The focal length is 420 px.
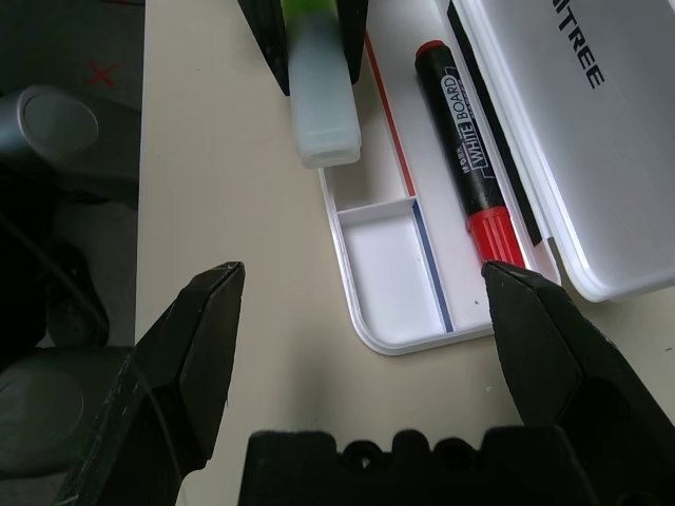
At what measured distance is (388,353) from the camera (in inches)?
6.94

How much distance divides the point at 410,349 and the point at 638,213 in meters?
0.095

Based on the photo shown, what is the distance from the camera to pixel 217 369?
9.8cm

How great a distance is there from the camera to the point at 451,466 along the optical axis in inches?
2.41

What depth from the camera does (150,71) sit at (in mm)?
233

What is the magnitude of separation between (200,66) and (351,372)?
18.4 centimetres

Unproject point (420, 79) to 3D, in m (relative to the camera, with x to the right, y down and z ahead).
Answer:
(0.045, -0.087, 0.211)

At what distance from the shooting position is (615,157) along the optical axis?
0.462 ft

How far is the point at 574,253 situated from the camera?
162 millimetres

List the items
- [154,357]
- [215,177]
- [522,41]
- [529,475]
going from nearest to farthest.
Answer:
[529,475], [154,357], [522,41], [215,177]

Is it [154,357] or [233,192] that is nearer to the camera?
[154,357]

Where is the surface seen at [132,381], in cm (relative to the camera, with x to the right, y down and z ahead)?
(-3.7, 2.4, 7.6)

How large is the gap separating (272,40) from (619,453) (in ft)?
0.569

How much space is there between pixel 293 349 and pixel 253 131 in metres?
0.115

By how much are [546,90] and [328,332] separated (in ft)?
0.451

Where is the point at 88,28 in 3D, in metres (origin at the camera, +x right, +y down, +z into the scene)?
(-0.686, -0.626, 1.158)

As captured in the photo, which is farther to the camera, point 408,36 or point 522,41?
point 408,36

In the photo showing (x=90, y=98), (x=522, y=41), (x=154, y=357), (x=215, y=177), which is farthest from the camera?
(x=90, y=98)

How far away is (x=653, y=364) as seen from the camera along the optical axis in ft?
0.566

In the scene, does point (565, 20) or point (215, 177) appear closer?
point (565, 20)

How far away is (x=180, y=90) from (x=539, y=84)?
18.0 centimetres

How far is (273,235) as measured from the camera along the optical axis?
0.199m

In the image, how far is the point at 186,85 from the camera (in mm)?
229
